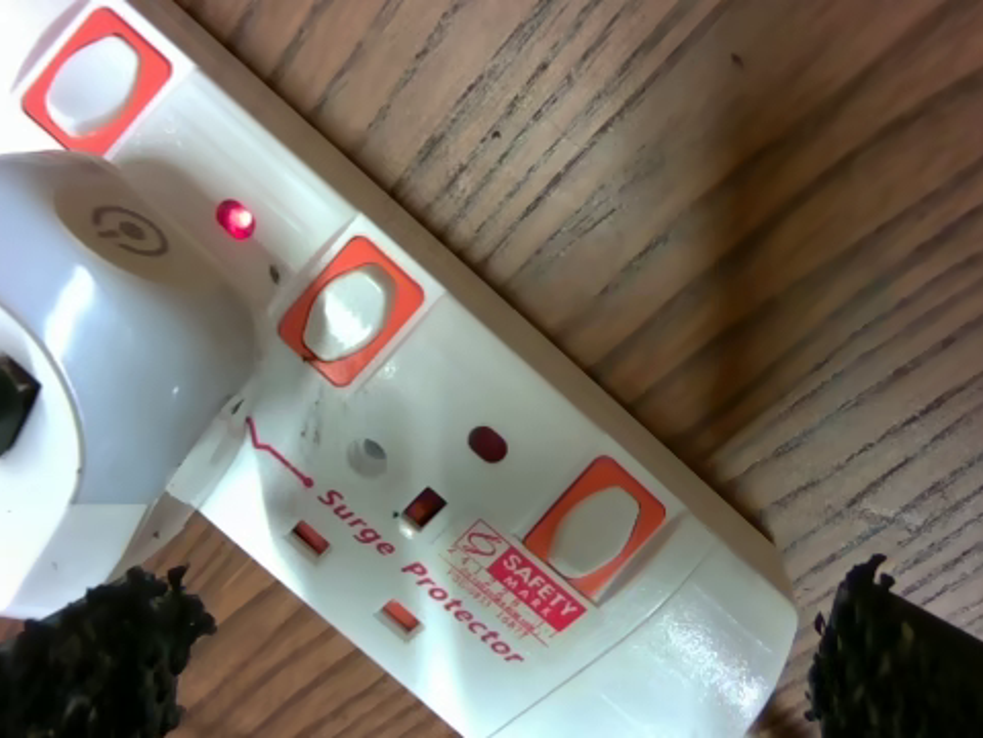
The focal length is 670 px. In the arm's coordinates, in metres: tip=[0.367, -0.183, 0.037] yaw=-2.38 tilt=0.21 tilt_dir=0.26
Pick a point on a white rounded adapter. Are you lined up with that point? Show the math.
White rounded adapter: pixel (64, 390)
Where the gripper would land: (529, 534)
Offset right in the picture ~ -0.052 m
Offset up in the picture ~ 0.036 m
Picture right, in the arm's axes = (cos(yaw), sin(yaw)) = (cos(-2.38), sin(-2.38)) = (-0.724, -0.690)
Picture up, in the arm's axes = (-sin(yaw), cos(yaw)) = (0.690, -0.724)
Move = offset right * picture right + offset up * picture up = -0.052 * (-0.724, -0.690) + 0.036 * (0.690, -0.724) = (0.062, 0.010) m
Goal = tip + move = (0.367, -0.183) + (0.062, 0.010) = (0.429, -0.173) m
Length of the move = sqrt(0.062**2 + 0.010**2) = 0.063 m
Lined up (within 0.02 m)? 0.063 >= 0.02, so no
